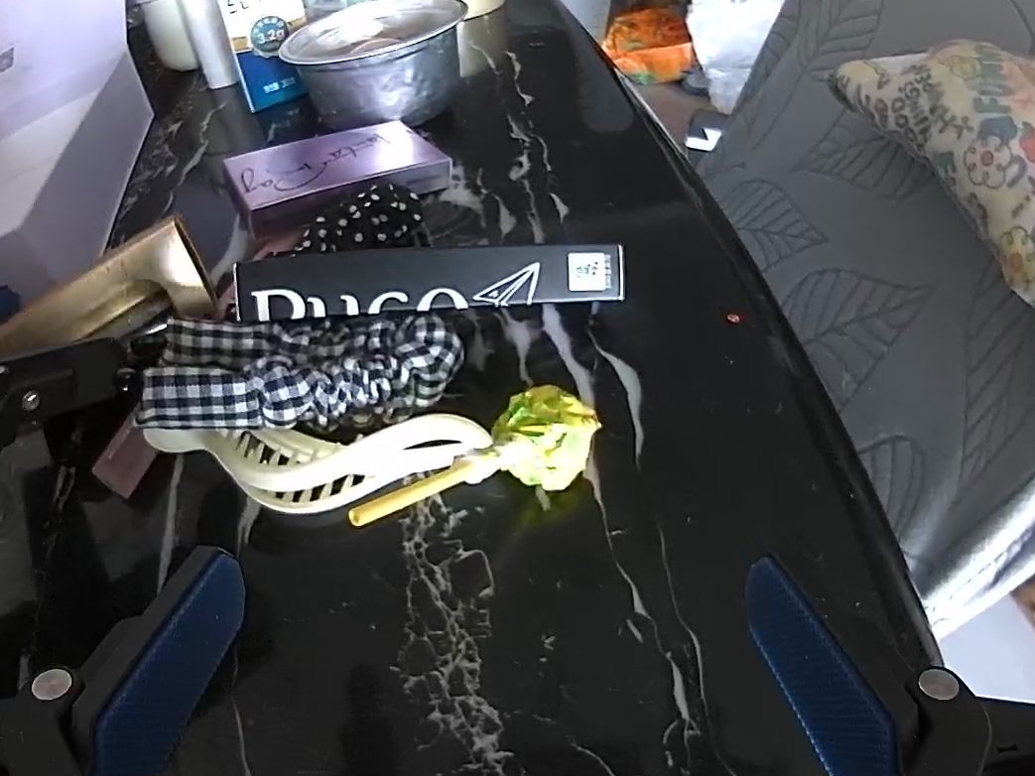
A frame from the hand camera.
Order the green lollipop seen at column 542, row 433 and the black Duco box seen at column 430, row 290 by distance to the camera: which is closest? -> the green lollipop
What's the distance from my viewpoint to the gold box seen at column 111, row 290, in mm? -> approx. 181 millimetres
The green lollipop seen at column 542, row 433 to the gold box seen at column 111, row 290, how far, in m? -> approx. 0.154 metres
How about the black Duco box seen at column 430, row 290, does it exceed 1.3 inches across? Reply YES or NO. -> NO
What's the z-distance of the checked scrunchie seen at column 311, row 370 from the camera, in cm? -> approx. 16.4 centimetres
